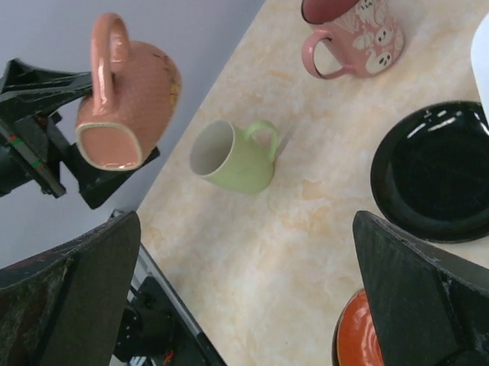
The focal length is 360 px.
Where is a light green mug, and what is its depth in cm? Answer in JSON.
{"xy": [230, 160], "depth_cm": 43.6}
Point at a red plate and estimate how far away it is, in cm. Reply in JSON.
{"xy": [358, 341], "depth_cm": 34.3}
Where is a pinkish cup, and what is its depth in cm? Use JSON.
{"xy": [345, 12], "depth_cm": 37.6}
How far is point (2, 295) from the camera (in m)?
0.067
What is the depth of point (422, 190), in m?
0.370
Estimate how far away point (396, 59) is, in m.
0.457
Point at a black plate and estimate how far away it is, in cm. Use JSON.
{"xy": [441, 185], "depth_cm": 36.2}
